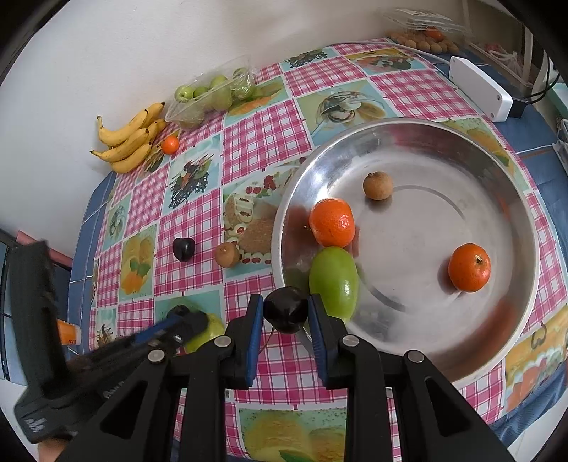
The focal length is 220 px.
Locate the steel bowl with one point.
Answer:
(497, 355)

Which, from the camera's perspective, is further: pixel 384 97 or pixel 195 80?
pixel 195 80

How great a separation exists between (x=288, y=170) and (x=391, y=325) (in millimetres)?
186

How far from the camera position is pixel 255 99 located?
1.033 feet

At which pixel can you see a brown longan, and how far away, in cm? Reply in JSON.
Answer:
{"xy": [377, 185], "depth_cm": 16.7}

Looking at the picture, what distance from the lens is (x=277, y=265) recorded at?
0.165 m

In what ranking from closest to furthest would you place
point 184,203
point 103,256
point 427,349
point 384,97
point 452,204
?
point 427,349 → point 452,204 → point 384,97 → point 184,203 → point 103,256

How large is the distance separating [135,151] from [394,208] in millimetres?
544

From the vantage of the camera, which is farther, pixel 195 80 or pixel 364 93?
pixel 195 80

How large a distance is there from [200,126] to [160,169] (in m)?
0.114

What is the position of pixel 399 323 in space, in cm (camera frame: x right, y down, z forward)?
(9.1, 6.2, 14.5)

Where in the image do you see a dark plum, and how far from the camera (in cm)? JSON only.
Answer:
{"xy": [286, 313], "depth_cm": 11.7}

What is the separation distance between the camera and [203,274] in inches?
9.14

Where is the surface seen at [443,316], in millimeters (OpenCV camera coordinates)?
(127, 57, 130)

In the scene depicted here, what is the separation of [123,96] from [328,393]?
686 mm

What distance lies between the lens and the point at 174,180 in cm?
32.2

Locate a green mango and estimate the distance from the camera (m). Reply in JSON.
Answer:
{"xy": [334, 283], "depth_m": 0.145}

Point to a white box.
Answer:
(479, 87)

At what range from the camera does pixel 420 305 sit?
0.467ft

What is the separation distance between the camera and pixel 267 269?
8.05 inches

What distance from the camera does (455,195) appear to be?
15.2 centimetres

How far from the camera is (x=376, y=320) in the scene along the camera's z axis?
153mm
